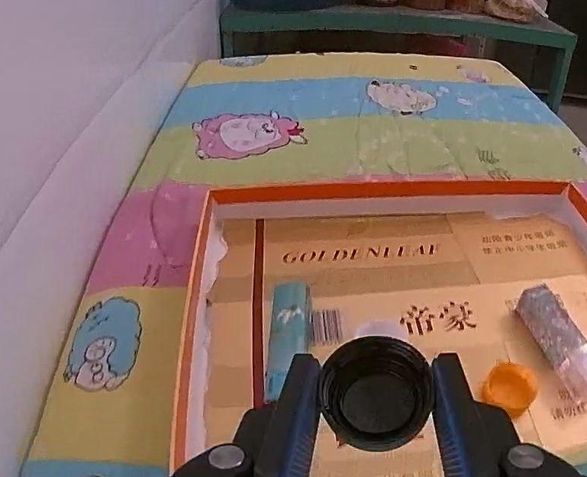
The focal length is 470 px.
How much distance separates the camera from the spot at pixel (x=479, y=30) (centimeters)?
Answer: 89.7cm
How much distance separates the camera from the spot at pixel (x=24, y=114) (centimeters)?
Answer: 25.7cm
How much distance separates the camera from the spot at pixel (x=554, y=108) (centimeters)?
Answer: 99.7cm
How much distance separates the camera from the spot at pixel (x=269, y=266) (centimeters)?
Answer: 32.5cm
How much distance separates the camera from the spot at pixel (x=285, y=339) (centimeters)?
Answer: 26.1cm
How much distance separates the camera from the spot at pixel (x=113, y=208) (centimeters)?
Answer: 40.0cm
